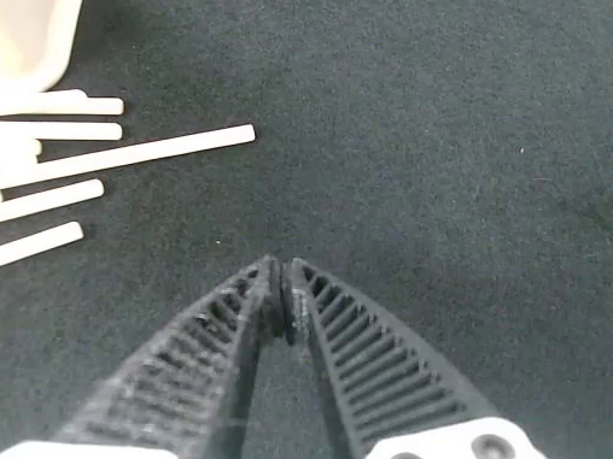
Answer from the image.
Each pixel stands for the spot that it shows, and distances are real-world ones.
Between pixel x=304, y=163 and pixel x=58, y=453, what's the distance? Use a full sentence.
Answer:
The 3D distance between pixel x=304, y=163 and pixel x=58, y=453 comes to 128 mm.
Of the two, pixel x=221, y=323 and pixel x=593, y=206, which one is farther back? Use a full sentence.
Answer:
Of the two, pixel x=221, y=323 and pixel x=593, y=206, the farther is pixel x=593, y=206.
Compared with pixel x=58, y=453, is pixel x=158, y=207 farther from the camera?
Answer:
yes
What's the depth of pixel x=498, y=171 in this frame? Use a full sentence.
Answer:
From where the picture was taken, pixel x=498, y=171 is about 194 mm away.
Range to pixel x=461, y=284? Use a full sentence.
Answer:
In this image, the depth of pixel x=461, y=284 is roughly 180 mm.
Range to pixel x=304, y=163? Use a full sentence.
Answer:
The camera sees pixel x=304, y=163 at a depth of 189 mm.
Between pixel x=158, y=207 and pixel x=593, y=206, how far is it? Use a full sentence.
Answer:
The segment joining pixel x=593, y=206 and pixel x=158, y=207 has a length of 151 mm.
